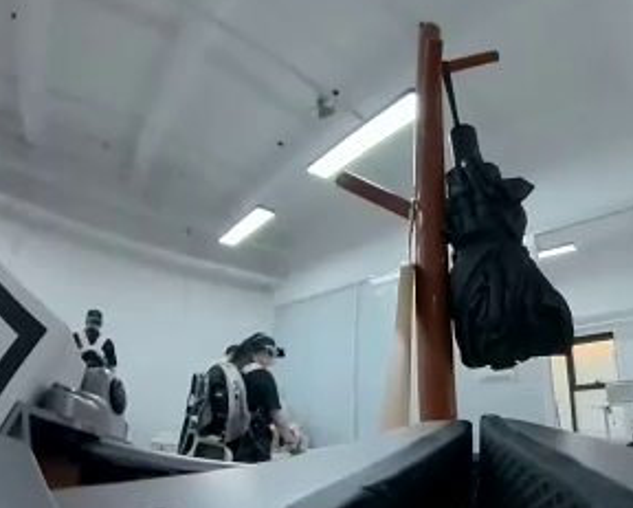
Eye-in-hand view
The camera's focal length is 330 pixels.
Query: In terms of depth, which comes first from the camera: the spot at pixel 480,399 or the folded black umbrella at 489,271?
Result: The folded black umbrella at 489,271
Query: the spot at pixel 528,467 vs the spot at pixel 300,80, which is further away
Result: The spot at pixel 300,80
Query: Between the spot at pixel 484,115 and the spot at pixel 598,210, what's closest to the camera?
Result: The spot at pixel 598,210
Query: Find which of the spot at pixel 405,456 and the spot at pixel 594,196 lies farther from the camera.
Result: The spot at pixel 594,196
